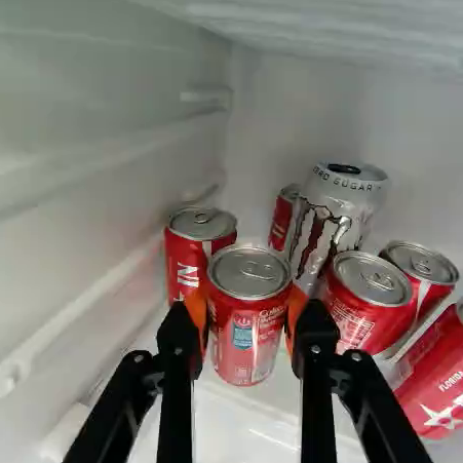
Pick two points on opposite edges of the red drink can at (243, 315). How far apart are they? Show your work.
Real size ≈ 4.5 cm
Edges: (210, 315), (284, 315)
Size in the image = 284 − 210 = 74 px
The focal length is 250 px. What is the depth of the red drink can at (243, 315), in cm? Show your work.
Distance from the camera = focal length × real size / size in the image = 250 × 4.5 / 74 = 15.2 cm
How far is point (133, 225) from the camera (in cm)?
17.3
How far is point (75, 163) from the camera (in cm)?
11.9
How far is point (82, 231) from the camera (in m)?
0.134
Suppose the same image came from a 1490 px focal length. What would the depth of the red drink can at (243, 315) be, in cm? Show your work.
Distance from the camera = focal length × real size / size in the image = 1490 × 4.5 / 74 = 90.6 cm
